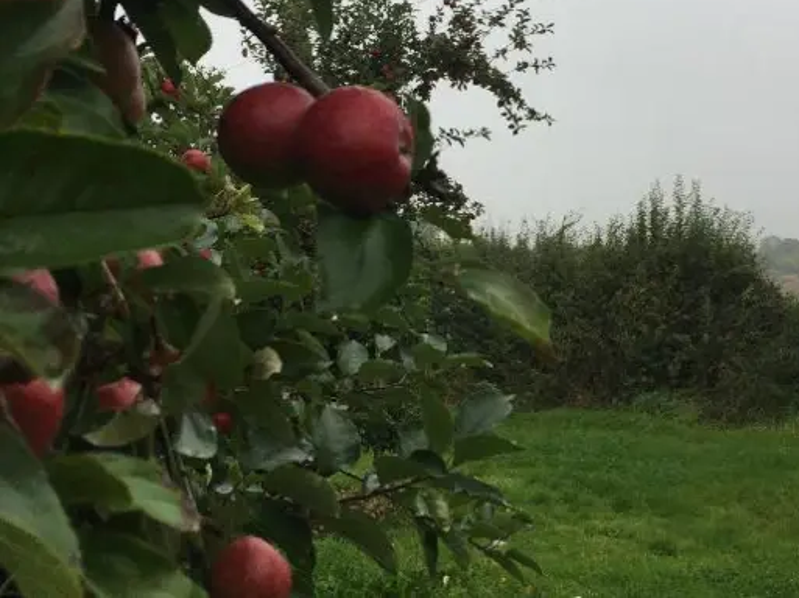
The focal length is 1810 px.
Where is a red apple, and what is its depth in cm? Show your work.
Position in the image: (357, 148)
Endpoints: (337, 89), (377, 211)
Size in pixels = sqrt((377 - 337)**2 + (211 - 89)**2) = 128 px
Physical size ~ 7.2 cm
Distance from the camera = focal length * physical size / size in pixels = 1810 * 7.2 / 128 = 101.8 cm
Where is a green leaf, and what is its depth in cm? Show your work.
Position in the image: (119, 486)
Endpoints: (49, 466), (197, 522)
Size in pixels = sqrt((197 - 49)**2 + (522 - 466)**2) = 158 px
Physical size ~ 8.2 cm
Distance from the camera = focal length * physical size / size in pixels = 1810 * 8.2 / 158 = 93.9 cm
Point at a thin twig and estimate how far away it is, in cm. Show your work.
Position in the image: (382, 491)
Endpoints: (340, 502), (427, 478)
Size in pixels = sqrt((427 - 340)**2 + (502 - 478)**2) = 90 px
Physical size ~ 8.2 cm
Distance from the camera = focal length * physical size / size in pixels = 1810 * 8.2 / 90 = 164.9 cm
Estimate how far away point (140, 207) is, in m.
0.856
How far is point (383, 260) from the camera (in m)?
1.033
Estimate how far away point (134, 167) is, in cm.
84.9
